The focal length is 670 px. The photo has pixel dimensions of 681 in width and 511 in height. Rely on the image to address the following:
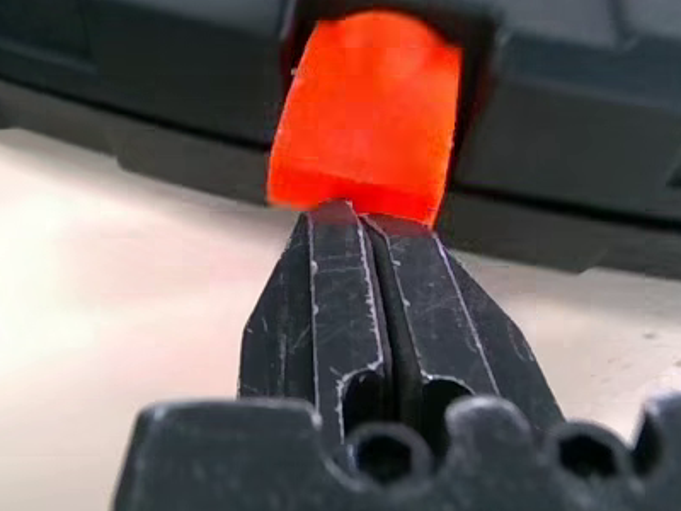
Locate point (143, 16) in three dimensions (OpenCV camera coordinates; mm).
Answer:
(-38, -47, 126)

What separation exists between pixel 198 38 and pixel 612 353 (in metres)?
0.110

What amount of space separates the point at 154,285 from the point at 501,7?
93mm

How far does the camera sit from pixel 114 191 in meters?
0.163

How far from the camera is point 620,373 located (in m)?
0.148

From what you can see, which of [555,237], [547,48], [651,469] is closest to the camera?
[651,469]

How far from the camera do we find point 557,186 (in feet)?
0.453

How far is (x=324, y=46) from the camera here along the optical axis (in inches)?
4.80

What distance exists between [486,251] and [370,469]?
10.9cm

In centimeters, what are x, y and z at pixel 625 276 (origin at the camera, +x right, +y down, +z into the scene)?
(6.8, 0.5, 16.4)

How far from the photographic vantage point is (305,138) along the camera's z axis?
105 millimetres

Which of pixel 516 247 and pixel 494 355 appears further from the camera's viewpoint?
pixel 516 247

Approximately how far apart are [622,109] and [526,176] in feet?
0.074

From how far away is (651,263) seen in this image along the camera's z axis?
158 mm

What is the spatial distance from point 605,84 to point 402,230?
0.053 metres

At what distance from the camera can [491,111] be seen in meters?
0.125

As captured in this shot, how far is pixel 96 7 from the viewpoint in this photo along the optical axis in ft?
0.417

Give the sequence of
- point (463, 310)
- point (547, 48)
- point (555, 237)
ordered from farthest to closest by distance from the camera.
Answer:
point (555, 237) > point (547, 48) > point (463, 310)

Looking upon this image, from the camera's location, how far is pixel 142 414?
0.055 m

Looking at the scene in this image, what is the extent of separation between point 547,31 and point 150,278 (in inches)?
3.81

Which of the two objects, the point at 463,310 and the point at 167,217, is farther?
the point at 167,217

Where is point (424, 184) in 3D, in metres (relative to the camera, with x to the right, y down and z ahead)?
(0.013, -0.011, 0.103)

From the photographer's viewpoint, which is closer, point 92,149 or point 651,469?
point 651,469
